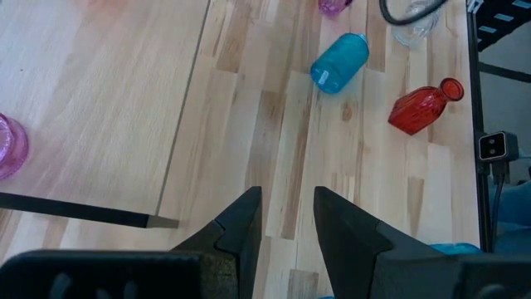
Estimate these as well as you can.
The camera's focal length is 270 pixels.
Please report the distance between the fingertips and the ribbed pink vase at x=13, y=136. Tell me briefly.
About 255 mm.
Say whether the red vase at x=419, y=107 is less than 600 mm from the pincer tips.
Yes
